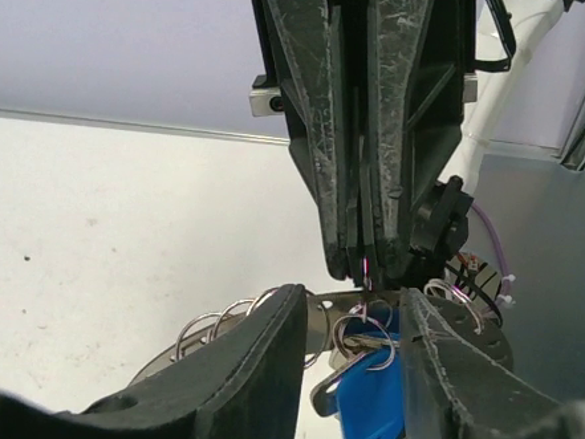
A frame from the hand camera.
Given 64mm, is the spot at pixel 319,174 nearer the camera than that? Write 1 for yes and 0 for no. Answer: 0
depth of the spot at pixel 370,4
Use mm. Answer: about 150mm
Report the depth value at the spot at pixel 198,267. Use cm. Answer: about 63.7cm
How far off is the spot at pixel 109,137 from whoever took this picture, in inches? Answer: about 31.7in
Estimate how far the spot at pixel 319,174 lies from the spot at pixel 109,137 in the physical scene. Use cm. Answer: about 71.6cm
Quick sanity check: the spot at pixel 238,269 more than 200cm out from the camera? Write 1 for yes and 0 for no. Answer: 0
